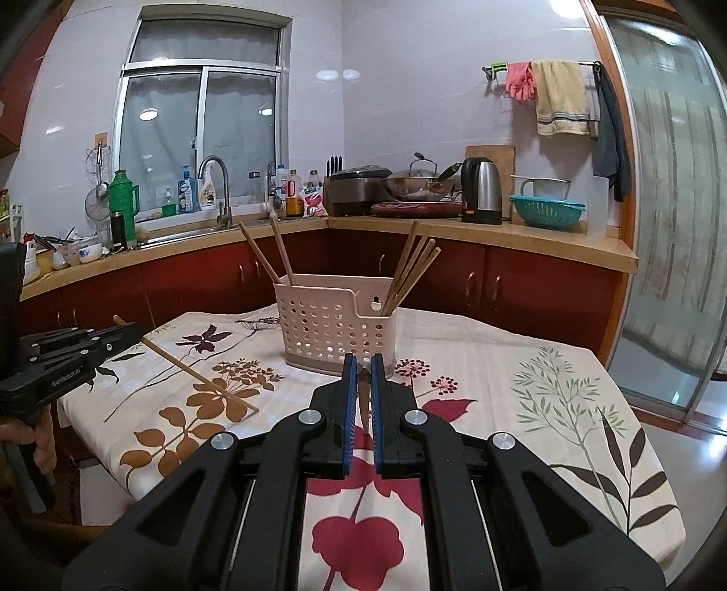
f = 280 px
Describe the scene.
A kitchen is seen past a black gripper holding a wooden stick upright over a table with a floral cover. A pink perforated basket on the table holds more sticks, and another stick lies to the left. Behind it, a wooden counter with dark red cabinets runs along the walls, with a sink under a window.

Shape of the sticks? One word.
Cylindrical

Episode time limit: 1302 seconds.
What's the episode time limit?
1302 seconds

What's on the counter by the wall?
Kettle, wok, cooker, bowls, bottles

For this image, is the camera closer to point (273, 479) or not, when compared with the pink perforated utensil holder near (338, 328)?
yes

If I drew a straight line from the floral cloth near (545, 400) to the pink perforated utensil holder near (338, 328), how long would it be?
0.330 meters

